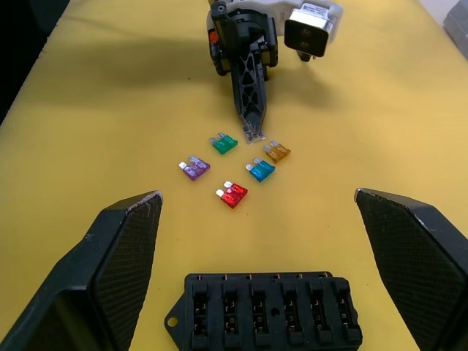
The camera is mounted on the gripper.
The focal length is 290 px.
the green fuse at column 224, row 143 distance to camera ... 24cm
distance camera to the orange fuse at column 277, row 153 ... 23cm
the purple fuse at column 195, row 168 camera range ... 22cm
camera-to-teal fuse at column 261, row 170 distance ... 22cm
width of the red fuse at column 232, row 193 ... 2cm
